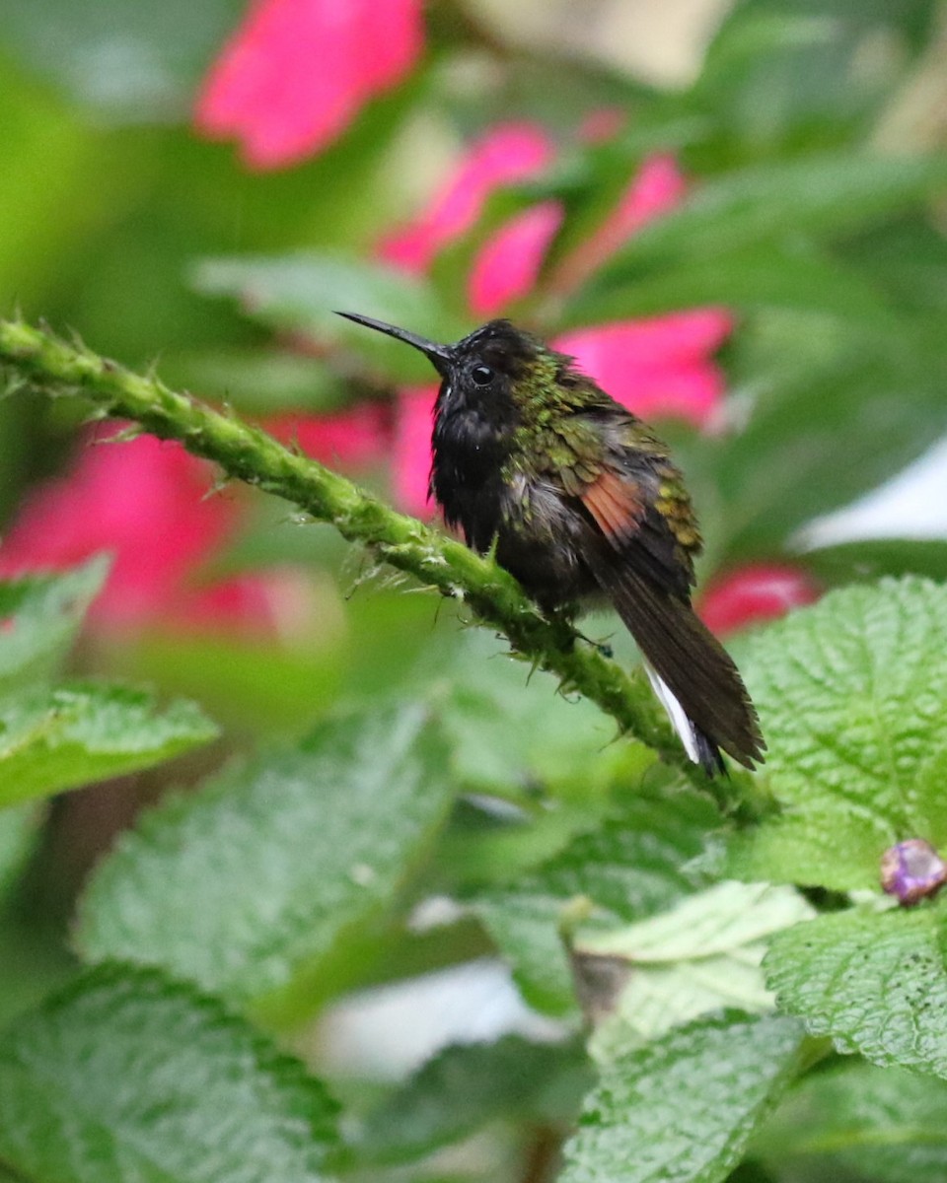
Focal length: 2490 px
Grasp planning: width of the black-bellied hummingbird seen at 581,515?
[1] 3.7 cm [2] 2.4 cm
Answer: [2]
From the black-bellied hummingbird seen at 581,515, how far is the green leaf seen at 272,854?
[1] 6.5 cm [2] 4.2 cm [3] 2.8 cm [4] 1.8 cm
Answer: [1]
